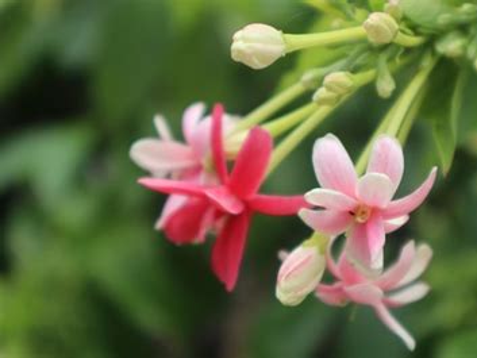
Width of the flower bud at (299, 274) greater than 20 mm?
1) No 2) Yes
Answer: 1
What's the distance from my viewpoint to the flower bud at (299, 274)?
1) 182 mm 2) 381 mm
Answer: 2
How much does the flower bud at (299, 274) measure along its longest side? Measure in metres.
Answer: 0.014 m
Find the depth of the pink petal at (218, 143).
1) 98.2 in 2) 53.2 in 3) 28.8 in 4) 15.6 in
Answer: 4
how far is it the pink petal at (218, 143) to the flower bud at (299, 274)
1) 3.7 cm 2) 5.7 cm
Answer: 1
